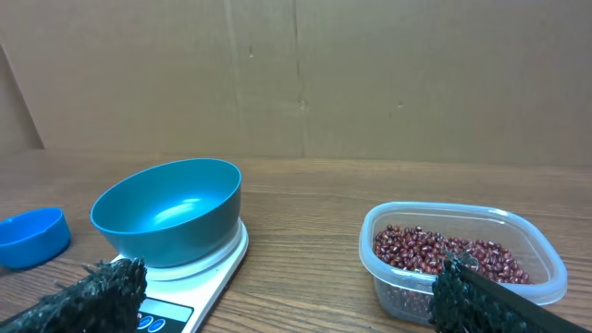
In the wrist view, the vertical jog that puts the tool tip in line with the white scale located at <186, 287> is 17.8 centimeters down.
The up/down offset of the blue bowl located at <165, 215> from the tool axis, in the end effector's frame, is 16.2 centimeters down.
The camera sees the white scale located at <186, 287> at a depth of 31.6 centimeters.
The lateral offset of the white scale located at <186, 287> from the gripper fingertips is 11.4 centimeters left.
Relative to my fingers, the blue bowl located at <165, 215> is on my left.
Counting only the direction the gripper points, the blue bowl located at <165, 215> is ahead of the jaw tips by 27.1 centimeters.
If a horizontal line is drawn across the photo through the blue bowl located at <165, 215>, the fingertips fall below it.
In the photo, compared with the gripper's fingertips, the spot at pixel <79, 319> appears lower.
